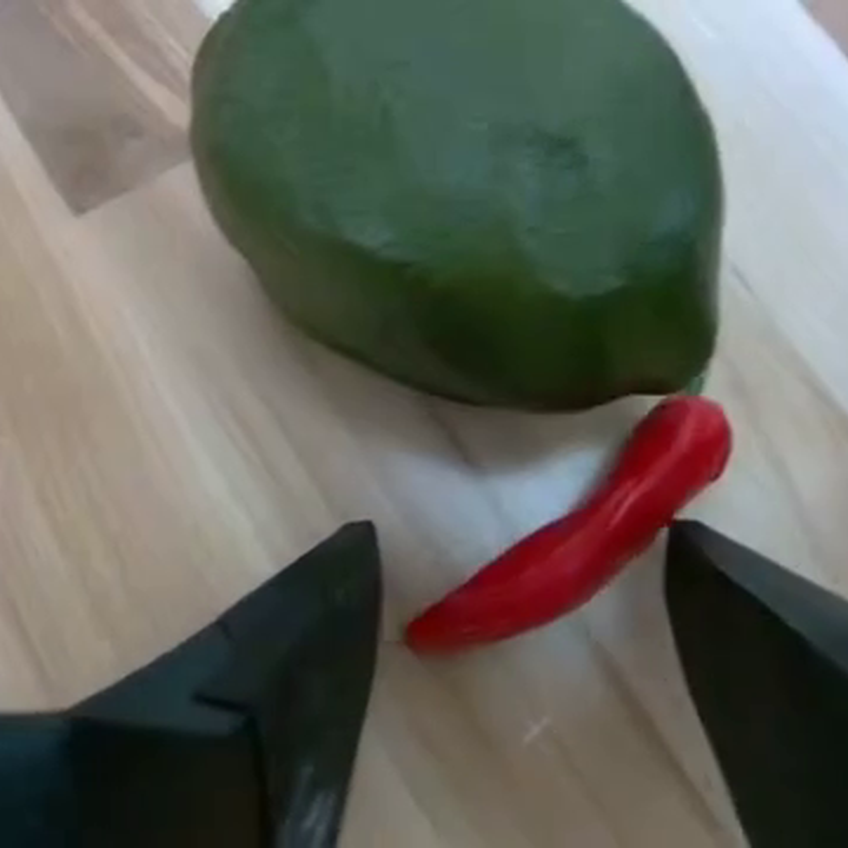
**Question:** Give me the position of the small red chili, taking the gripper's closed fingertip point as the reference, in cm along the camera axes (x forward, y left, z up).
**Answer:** (-0.8, -0.6, 0.3)

